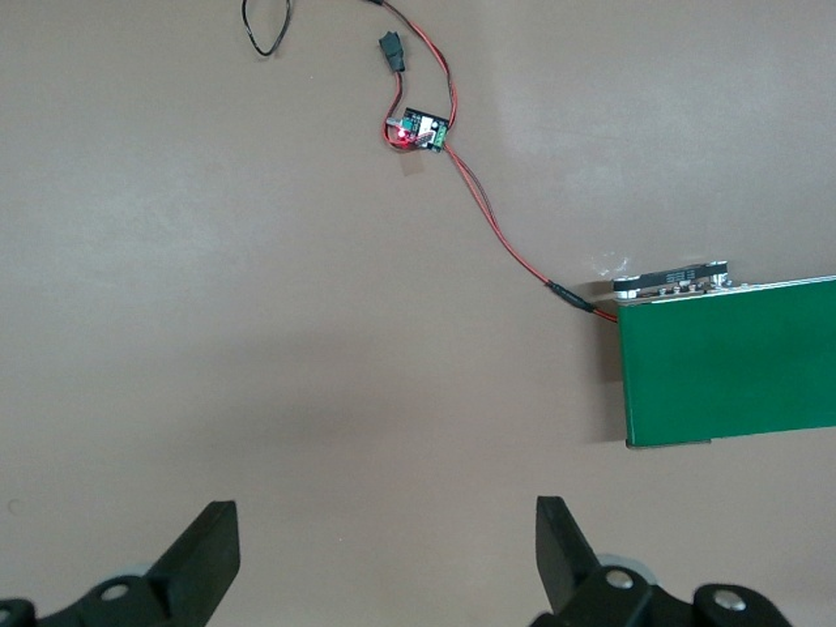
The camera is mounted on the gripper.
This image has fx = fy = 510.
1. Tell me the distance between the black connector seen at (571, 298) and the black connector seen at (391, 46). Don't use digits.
thirty-three centimetres
